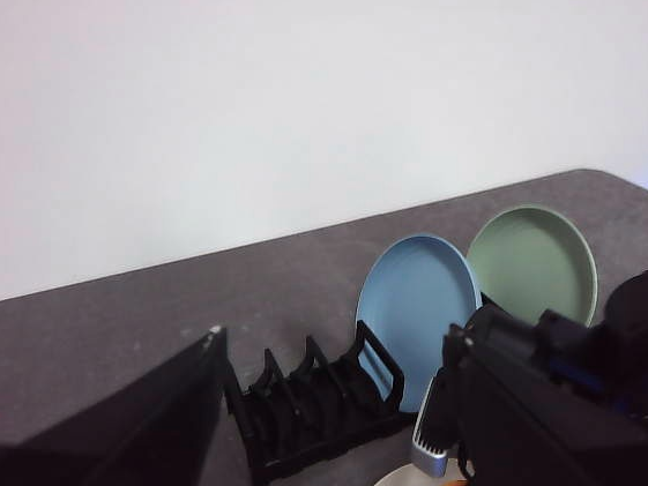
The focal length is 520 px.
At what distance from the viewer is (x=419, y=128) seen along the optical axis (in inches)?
38.14

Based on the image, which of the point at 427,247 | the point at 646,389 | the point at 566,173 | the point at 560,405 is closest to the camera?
the point at 560,405

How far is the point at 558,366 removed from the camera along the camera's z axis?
35.0 centimetres

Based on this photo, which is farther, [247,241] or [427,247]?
[247,241]

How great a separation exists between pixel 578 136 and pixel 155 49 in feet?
2.846

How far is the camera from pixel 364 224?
39.37 inches

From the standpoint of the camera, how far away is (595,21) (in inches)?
38.72

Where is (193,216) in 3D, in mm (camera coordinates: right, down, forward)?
(-221, -45, 893)

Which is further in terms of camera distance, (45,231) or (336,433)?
(45,231)

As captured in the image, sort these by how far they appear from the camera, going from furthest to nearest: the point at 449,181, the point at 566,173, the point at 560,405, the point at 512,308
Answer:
1. the point at 566,173
2. the point at 449,181
3. the point at 512,308
4. the point at 560,405

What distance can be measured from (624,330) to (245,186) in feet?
2.237

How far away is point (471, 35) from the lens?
91.0 centimetres

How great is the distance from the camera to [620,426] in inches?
3.24

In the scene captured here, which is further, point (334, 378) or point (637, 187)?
point (637, 187)

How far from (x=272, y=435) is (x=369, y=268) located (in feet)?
1.223

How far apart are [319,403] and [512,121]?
0.718 m

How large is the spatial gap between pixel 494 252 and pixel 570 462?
0.650 metres

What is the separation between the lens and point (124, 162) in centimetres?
80.8

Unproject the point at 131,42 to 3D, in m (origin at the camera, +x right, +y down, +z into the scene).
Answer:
(-0.267, -0.279, 0.735)

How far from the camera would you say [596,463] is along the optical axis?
7.1 cm

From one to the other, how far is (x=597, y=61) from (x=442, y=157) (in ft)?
1.199

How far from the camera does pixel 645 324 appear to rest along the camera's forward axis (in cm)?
30.7

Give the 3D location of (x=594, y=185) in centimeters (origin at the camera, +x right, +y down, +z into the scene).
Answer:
(57.2, -12.2, 110.1)
